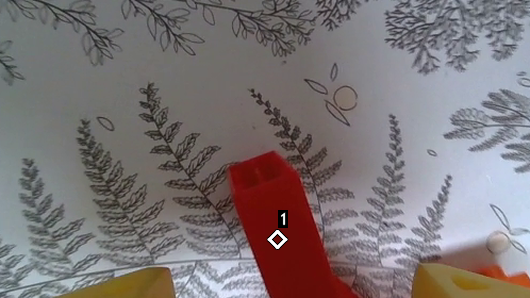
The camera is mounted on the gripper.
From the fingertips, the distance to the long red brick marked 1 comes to 11mm.
